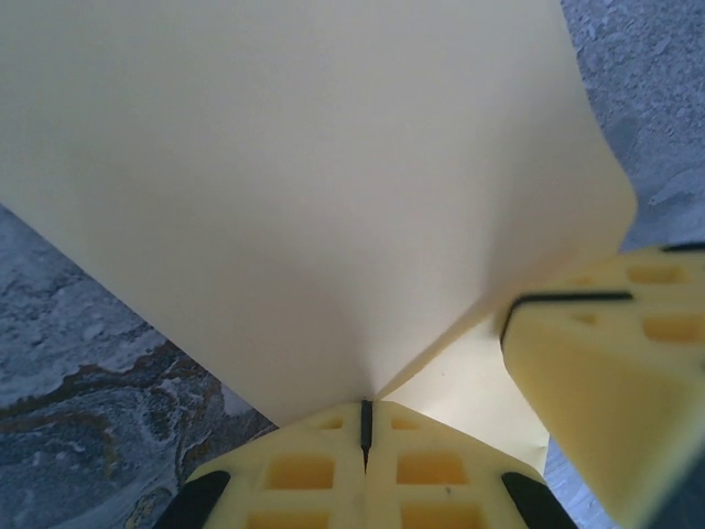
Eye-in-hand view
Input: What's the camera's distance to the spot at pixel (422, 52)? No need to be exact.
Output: Depth: 7 cm.
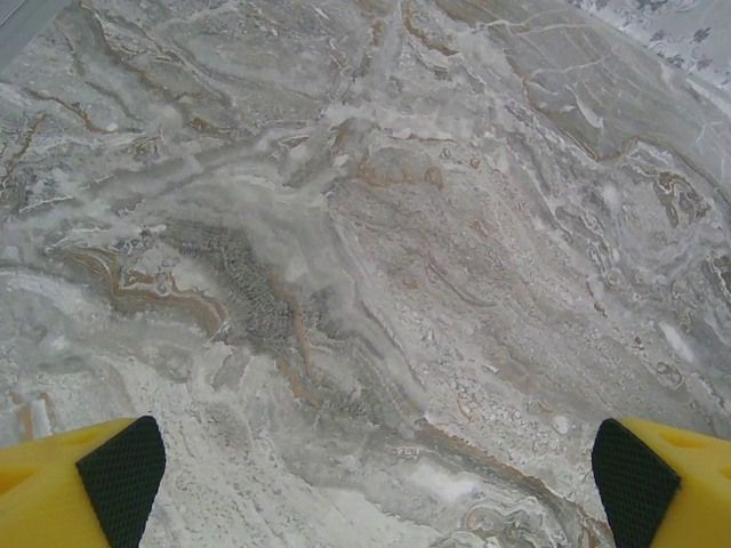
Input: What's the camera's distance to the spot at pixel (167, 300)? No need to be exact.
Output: Depth: 22 cm.
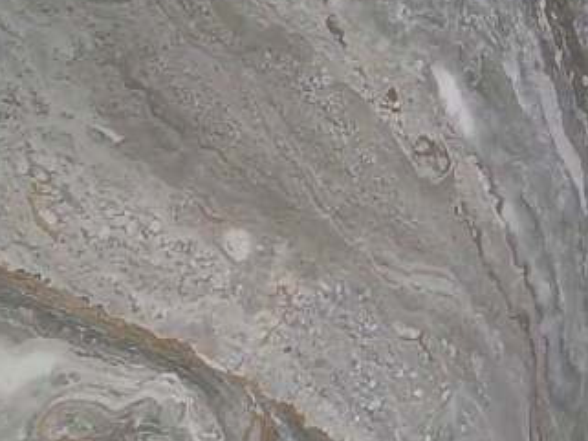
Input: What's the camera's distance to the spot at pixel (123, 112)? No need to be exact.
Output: Depth: 20 cm.
